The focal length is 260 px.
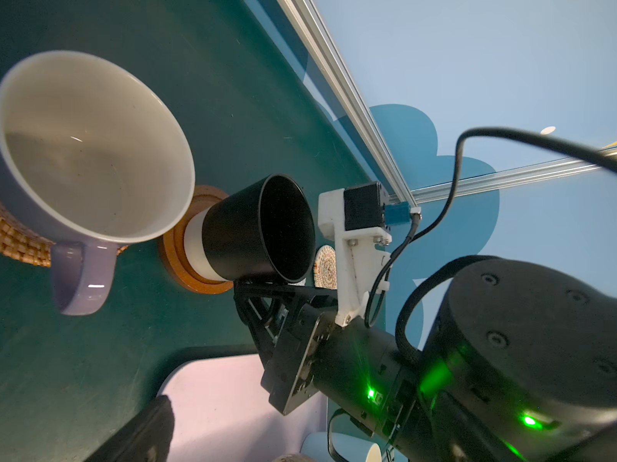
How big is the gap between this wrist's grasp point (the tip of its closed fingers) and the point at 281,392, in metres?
0.076

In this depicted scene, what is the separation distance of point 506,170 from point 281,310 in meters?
0.802

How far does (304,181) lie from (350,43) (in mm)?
215

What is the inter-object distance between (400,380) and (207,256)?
0.571 feet

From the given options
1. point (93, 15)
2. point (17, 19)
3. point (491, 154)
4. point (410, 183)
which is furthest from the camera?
point (410, 183)

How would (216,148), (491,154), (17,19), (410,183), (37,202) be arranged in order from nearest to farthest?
(37,202)
(17,19)
(216,148)
(491,154)
(410,183)

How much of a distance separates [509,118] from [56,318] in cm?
76.7

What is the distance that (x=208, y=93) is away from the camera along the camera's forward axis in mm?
306

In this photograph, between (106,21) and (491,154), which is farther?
(491,154)

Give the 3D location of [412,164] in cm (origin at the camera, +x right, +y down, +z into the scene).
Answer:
(28.0, -16.4, 73.0)

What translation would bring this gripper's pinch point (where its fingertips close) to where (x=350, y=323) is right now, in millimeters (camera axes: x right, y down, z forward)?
(31, 0, 82)

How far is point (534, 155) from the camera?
67.6cm

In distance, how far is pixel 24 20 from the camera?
0.592 feet

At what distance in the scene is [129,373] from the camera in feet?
0.645

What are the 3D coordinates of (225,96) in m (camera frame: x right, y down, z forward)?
(-0.102, -0.151, 0.327)

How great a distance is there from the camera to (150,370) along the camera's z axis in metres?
0.210

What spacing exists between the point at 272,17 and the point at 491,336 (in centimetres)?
46.8

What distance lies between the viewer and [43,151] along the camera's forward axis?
0.562 feet

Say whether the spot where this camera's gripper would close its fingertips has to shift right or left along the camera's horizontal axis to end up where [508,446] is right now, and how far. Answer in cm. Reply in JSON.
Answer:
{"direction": "right", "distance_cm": 7.2}

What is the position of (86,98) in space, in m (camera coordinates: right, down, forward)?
(-0.125, -0.069, 0.148)

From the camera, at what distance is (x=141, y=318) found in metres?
0.210

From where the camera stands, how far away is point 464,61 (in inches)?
18.59

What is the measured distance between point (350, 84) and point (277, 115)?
0.138 metres

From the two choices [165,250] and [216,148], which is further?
[216,148]

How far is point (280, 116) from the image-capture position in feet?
1.383

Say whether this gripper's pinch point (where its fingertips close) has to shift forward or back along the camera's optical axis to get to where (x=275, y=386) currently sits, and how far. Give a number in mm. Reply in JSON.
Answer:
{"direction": "forward", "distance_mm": 68}
